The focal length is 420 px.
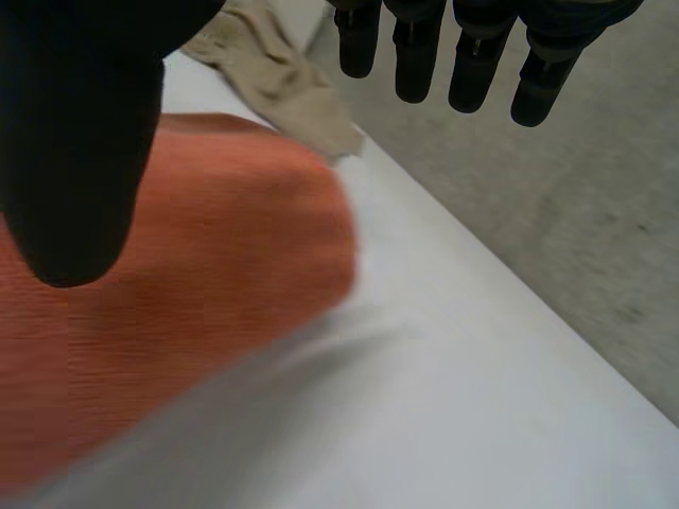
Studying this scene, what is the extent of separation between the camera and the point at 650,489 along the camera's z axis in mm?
362

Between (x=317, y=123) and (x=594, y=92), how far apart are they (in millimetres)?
403

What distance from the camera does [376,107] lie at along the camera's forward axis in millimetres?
812

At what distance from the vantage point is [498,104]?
676 millimetres

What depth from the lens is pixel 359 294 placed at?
0.33m

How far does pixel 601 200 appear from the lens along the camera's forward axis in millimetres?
597

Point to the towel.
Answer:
(160,308)

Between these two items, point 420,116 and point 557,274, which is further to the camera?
point 420,116

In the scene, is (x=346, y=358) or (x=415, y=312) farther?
(x=415, y=312)

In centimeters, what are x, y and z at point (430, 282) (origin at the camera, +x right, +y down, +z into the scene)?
(9.6, 3.2, 42.6)

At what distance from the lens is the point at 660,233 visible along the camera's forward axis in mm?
557

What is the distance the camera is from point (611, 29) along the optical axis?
1.907 ft

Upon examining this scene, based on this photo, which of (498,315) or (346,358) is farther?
(498,315)

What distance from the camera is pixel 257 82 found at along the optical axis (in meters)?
0.55

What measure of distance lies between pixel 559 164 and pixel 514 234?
0.12 metres

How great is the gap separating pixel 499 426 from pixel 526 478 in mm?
36

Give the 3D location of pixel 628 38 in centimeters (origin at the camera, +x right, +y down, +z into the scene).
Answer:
(40.3, -29.3, 57.0)

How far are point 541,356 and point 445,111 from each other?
0.46 meters
